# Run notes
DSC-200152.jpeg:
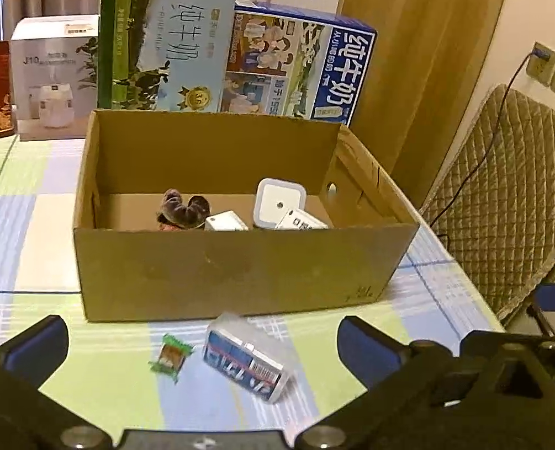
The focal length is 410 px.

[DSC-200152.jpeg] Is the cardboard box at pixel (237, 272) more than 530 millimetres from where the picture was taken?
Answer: nope
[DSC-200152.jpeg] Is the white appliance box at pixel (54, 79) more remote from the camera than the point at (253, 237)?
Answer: yep
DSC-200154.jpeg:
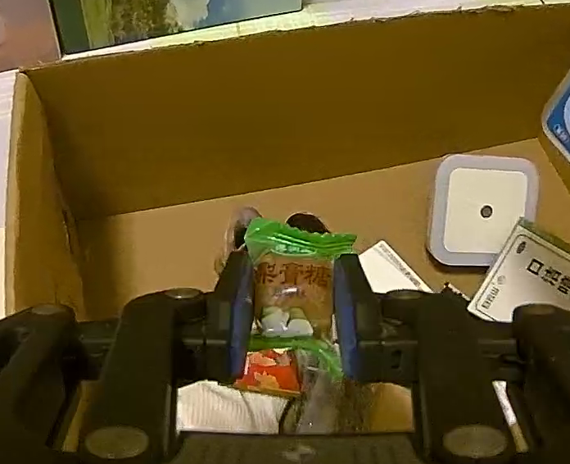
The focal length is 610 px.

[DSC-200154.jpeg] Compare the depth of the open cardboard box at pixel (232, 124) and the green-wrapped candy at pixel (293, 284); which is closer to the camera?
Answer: the green-wrapped candy
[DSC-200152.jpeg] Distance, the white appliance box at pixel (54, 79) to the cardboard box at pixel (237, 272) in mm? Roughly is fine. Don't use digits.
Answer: four hundred twenty-six millimetres
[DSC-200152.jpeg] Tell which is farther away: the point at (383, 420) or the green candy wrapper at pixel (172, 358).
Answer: the green candy wrapper at pixel (172, 358)
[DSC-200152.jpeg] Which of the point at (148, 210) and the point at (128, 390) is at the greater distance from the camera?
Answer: the point at (148, 210)
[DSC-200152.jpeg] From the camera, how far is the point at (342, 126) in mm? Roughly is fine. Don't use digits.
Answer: five hundred sixty-one millimetres
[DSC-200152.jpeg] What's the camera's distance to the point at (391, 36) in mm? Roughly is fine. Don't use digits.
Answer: eight hundred forty-three millimetres
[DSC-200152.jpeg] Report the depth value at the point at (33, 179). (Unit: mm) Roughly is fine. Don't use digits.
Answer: five hundred seventeen millimetres
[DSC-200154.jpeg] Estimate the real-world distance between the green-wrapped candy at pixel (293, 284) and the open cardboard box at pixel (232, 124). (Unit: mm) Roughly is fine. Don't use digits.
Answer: one hundred ninety-seven millimetres
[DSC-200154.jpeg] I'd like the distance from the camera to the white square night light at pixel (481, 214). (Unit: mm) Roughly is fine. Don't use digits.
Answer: three hundred forty-one millimetres
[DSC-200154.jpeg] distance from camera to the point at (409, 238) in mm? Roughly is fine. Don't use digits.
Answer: three hundred seventy-nine millimetres
